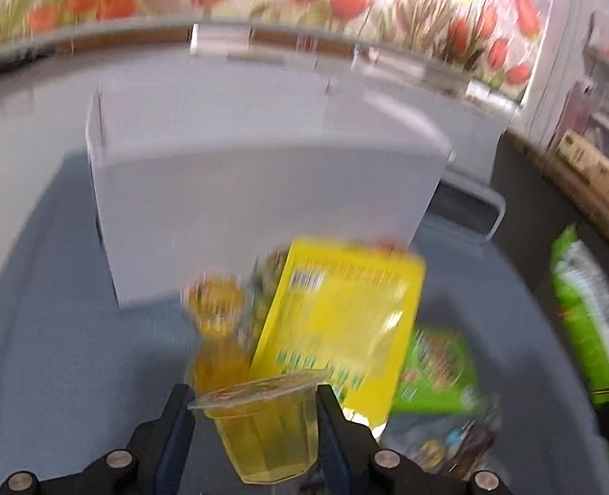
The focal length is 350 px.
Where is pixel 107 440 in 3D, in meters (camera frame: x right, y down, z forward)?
(-0.109, 0.107, 0.147)

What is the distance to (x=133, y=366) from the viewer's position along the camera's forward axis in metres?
0.19

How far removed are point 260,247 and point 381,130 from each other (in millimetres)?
206

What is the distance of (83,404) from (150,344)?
62 mm

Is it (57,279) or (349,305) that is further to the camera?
(57,279)

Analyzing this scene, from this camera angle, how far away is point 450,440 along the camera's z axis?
0.18 m

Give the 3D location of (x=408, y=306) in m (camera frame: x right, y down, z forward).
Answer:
(0.060, 0.032, 0.189)

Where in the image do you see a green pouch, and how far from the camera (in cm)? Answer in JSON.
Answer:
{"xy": [438, 370], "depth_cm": 22.7}

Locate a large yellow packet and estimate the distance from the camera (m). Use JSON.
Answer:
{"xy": [338, 320], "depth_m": 0.191}

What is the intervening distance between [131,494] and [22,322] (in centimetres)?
21.7

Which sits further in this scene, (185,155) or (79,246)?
(79,246)

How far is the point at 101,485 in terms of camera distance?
0.05m

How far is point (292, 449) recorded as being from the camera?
0.313 feet

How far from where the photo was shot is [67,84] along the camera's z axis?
0.40 meters

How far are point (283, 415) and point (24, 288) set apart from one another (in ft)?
0.81

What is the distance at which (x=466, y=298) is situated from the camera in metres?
0.32

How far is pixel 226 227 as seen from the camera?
0.23 metres

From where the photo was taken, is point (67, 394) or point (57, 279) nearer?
point (67, 394)

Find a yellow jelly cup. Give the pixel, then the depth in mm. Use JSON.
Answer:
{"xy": [265, 431], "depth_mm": 92}

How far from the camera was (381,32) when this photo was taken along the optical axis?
502mm
